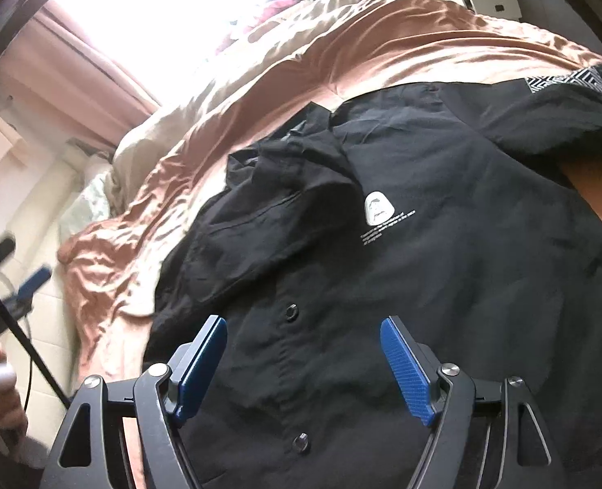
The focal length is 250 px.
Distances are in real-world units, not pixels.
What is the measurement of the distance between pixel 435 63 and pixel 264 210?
0.387m

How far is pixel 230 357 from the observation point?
0.254 m

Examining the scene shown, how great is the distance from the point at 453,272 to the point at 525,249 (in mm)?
60

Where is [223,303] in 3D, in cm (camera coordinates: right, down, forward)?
(-9.5, 7.2, 29.9)

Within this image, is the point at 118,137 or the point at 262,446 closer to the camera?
the point at 262,446

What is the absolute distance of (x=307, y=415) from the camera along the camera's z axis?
0.542ft

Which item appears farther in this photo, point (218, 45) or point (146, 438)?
point (218, 45)

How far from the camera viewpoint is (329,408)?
0.522 ft

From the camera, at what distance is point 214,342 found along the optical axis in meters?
0.093

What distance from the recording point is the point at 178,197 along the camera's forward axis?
685mm

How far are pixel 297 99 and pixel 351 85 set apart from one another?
14.6 centimetres

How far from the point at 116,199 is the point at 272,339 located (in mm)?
1099

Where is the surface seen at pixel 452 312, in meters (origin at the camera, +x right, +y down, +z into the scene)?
(0.101, 0.044, 0.144)

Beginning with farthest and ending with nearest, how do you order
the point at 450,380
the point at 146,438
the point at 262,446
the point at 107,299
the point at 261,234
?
the point at 107,299, the point at 261,234, the point at 262,446, the point at 450,380, the point at 146,438

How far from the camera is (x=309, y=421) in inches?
6.34

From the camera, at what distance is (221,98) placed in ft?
2.575

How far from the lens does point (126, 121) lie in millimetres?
1116

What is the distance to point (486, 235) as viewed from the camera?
15.2 centimetres

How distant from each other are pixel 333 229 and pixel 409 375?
19.0 centimetres

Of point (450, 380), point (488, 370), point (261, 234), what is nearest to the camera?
point (450, 380)

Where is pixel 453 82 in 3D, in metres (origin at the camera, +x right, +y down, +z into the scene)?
(0.221, -0.241, 0.272)

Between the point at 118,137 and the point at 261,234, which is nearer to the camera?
the point at 261,234

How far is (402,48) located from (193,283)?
1.924 ft
